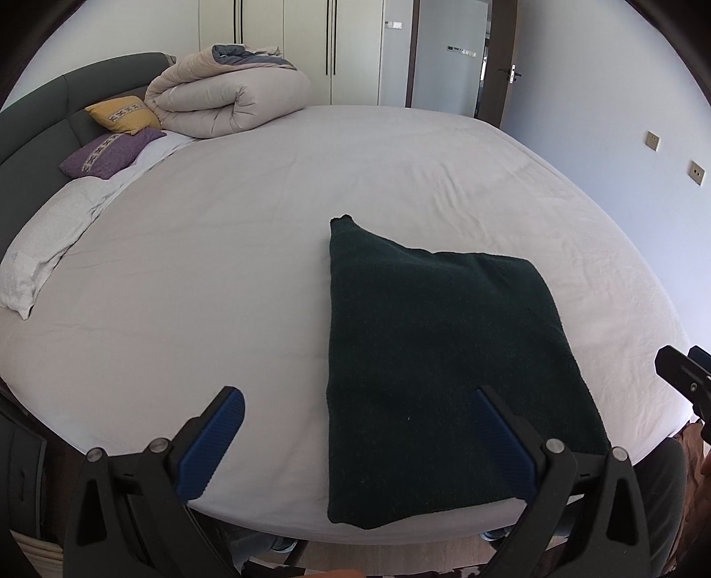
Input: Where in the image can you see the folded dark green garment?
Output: (445, 356)
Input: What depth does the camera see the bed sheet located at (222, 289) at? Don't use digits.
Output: Twenty-five centimetres
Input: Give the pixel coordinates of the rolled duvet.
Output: (227, 100)
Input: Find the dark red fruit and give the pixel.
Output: Not found
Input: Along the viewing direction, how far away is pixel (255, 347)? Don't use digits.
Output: Twenty-one centimetres
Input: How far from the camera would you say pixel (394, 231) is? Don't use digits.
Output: Thirty-two centimetres
